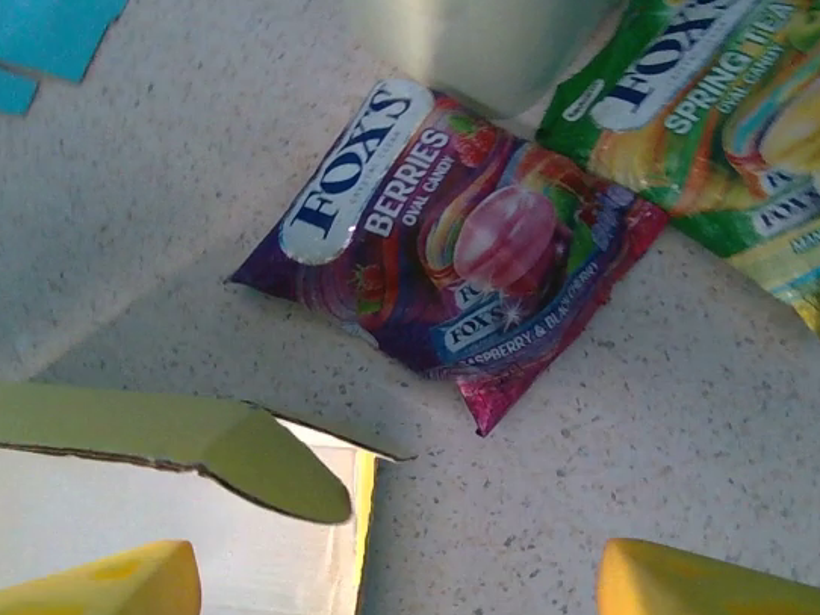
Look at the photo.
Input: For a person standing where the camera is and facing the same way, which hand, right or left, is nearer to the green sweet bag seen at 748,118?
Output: right
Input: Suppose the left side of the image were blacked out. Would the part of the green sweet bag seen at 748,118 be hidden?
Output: no
